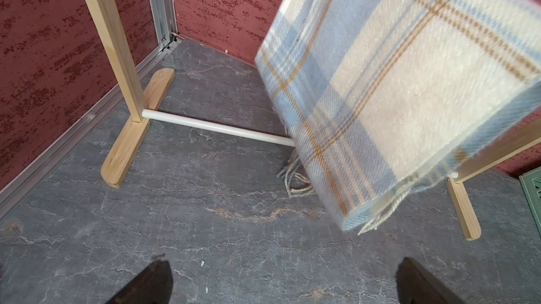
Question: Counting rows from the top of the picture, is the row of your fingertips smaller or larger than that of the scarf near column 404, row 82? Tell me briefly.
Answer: The row number is larger for the fingertips.

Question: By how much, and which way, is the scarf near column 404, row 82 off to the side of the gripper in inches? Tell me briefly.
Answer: Something like 3.5 inches to the right.

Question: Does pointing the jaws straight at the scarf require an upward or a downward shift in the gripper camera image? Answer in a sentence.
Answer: Shift up, then it points at the scarf.

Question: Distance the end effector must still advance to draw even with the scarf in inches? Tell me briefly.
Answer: Approx. 4.3 inches.

